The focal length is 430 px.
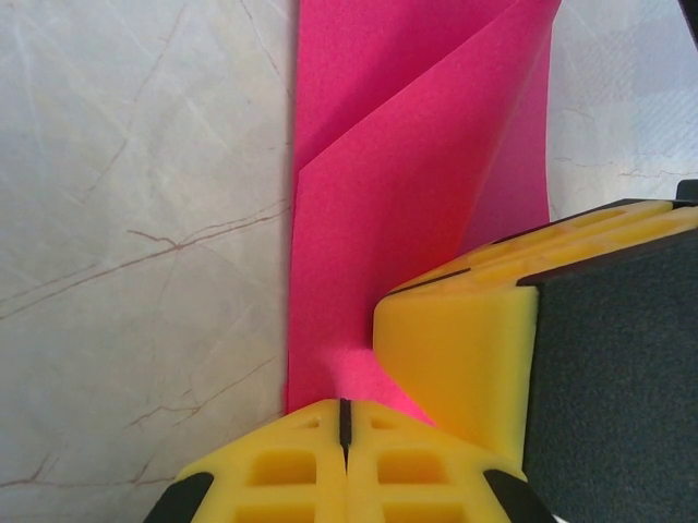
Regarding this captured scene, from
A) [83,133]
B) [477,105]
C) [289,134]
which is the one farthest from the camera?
[477,105]

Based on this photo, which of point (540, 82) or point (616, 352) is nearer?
point (616, 352)

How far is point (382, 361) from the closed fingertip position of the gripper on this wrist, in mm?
16

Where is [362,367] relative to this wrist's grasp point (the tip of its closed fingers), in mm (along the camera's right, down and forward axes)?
(4, -12, 3)

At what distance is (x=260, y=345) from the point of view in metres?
0.082

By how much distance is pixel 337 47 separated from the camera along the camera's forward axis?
0.279 ft

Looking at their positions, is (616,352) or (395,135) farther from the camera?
(395,135)

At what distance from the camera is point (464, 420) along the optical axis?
7.3cm

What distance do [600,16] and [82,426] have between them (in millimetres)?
196

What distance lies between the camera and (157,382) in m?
0.071

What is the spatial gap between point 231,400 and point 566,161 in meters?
0.134

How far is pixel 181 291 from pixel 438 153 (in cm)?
6.4

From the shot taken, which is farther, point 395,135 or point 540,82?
point 540,82

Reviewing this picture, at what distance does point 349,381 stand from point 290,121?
0.056 meters

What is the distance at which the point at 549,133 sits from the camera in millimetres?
139

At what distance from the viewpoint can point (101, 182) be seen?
6.4 cm

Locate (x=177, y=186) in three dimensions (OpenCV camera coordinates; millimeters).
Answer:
(-27, -13, 70)

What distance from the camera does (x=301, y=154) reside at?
0.083 metres

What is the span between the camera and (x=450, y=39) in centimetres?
10.3

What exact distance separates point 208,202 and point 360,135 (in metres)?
0.034

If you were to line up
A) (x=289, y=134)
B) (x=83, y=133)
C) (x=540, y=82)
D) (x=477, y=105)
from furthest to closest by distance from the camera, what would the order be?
1. (x=540, y=82)
2. (x=477, y=105)
3. (x=289, y=134)
4. (x=83, y=133)

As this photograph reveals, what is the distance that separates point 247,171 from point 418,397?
54 mm

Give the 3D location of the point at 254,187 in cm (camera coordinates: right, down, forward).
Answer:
(-1.6, -1.4, 7.9)

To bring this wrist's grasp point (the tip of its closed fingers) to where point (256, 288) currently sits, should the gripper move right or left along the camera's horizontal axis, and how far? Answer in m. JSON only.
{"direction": "left", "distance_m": 0.017}

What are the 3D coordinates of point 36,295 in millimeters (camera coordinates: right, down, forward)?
(-43, 5, 60)

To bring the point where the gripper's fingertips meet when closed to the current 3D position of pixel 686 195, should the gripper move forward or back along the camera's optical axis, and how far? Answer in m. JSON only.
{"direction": "forward", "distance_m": 0.020}

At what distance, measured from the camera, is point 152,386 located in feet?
0.232
